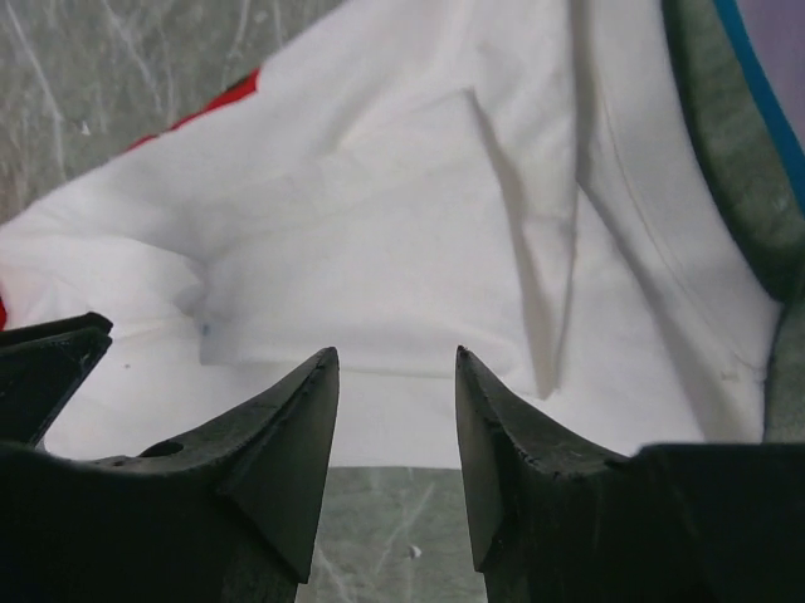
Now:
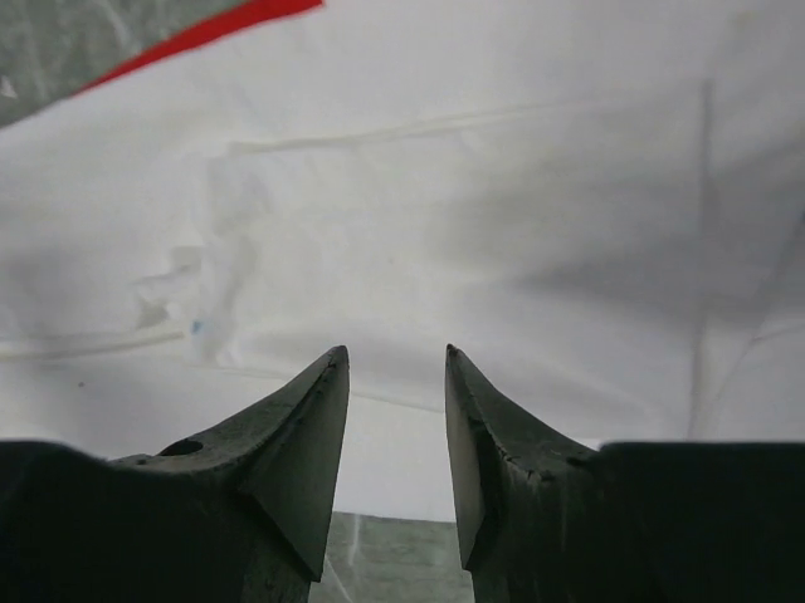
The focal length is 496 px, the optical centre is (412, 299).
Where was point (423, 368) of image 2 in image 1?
[338, 289]
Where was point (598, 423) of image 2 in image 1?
[460, 312]
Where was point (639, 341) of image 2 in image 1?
[471, 229]
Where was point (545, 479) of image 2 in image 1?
on the gripper
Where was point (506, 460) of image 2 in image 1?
on the gripper
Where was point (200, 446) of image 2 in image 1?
on the gripper
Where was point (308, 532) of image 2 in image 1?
on the gripper
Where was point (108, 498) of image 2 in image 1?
on the gripper
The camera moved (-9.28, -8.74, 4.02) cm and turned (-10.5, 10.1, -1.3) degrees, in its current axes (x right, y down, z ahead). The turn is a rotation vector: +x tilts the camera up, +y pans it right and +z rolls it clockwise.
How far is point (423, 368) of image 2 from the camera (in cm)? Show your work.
Same point in image 1: (338, 289)
Lens distortion: small
With the camera's turn undone = (338, 289) rotated by (10.5, -10.1, 1.3) degrees = (244, 191)
Shift in x = 244 - 423 = -179 px
Pixels from centre = 244 - 412 = -168 px
Depth = (focal length · move right - pixels from centre · move ahead) / shift = (496 · (-9.28) - (-168) · 4.02) / (-179) = (-4602.88 - (-675.36)) / (-179) = -3927.52 / (-179) = 21.9 cm
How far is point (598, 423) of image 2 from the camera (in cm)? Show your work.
Same point in image 1: (460, 312)
Lens distortion: small
With the camera's turn undone = (460, 312) rotated by (10.5, -10.1, 1.3) degrees = (373, 220)
Shift in x = 373 - 598 = -225 px
Pixels from centre = 373 - 412 = -39 px
Depth = (focal length · move right - pixels from centre · move ahead) / shift = (496 · (-9.28) - (-39) · 4.02) / (-225) = (-4602.88 - (-156.78)) / (-225) = -4446.1 / (-225) = 19.8 cm
